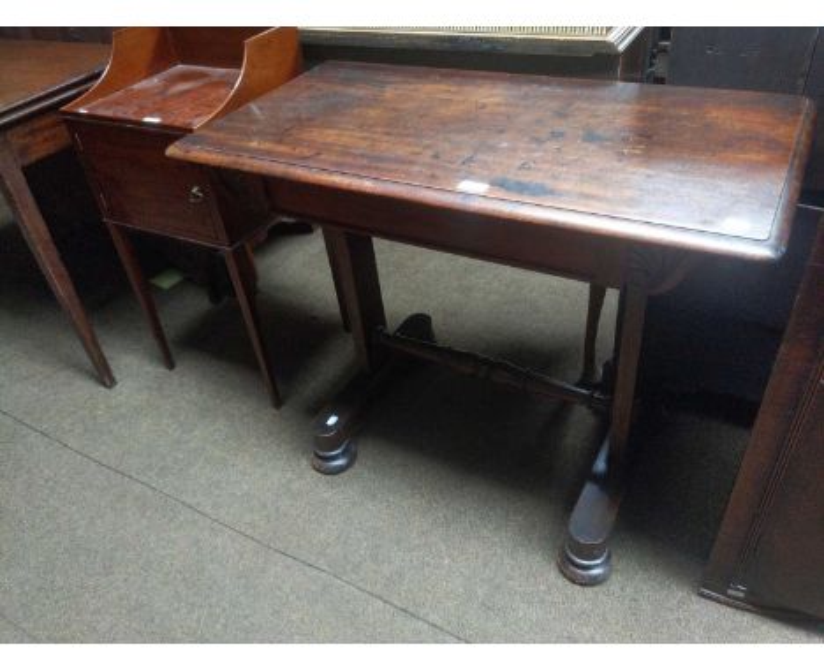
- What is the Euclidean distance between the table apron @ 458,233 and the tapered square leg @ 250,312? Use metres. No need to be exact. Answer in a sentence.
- A straight line from the table apron @ 458,233 to the tapered square leg @ 250,312 would be 0.6 meters long.
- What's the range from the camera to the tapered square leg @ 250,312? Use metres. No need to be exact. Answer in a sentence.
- The tapered square leg @ 250,312 sits 2.1 meters from the camera.
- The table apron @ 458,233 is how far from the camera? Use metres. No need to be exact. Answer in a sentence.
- The table apron @ 458,233 sits 1.6 meters from the camera.
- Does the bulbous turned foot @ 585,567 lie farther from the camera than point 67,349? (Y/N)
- N
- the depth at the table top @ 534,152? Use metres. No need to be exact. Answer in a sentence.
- The photo places the table top @ 534,152 at a depth of 1.5 meters.
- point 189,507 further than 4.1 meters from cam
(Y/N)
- N
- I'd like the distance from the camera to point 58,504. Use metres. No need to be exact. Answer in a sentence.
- Judging by eye, point 58,504 is 2.1 meters from the camera.
